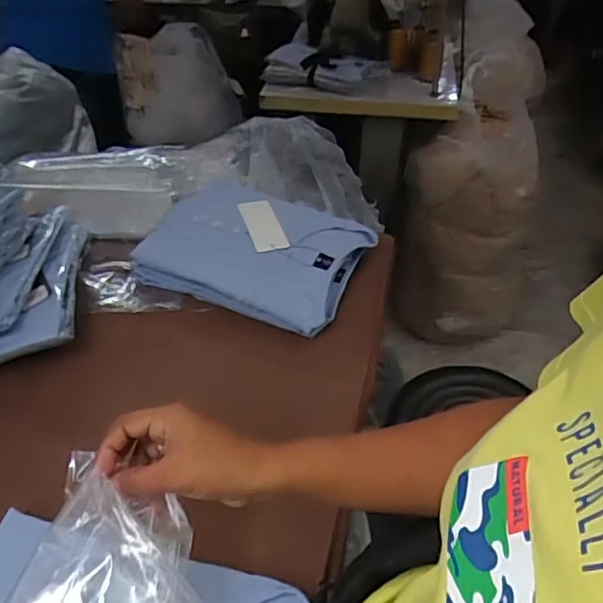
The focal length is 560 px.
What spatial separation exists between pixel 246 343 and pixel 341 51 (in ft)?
3.532

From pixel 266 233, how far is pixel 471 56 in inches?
50.74

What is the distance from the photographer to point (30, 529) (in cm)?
46.9

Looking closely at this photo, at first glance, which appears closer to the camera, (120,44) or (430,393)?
(430,393)

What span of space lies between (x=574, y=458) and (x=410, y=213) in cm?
131.2

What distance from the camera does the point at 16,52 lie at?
1046mm

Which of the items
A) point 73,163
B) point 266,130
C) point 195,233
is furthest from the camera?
point 266,130

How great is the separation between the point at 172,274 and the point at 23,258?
18.2cm

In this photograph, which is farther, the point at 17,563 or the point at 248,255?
the point at 248,255

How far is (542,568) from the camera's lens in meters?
0.198

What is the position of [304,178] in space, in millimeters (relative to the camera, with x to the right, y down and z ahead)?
(6, -211, 963)

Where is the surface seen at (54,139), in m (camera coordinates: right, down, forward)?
(-0.484, -0.317, 1.094)

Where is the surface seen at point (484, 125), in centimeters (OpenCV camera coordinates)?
(50.8, -48.8, 155.1)

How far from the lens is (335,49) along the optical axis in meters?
1.485

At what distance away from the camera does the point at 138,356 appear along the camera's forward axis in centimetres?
67.6

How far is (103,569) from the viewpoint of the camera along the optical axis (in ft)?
1.255

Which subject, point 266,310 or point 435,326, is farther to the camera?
point 435,326

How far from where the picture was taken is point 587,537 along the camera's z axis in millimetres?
190

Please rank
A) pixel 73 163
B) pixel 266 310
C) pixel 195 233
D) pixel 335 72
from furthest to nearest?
pixel 335 72 → pixel 73 163 → pixel 195 233 → pixel 266 310

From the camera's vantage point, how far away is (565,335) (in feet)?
5.930

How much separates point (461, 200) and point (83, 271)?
3.317ft

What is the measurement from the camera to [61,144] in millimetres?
1104

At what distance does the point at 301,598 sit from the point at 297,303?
1.116 feet
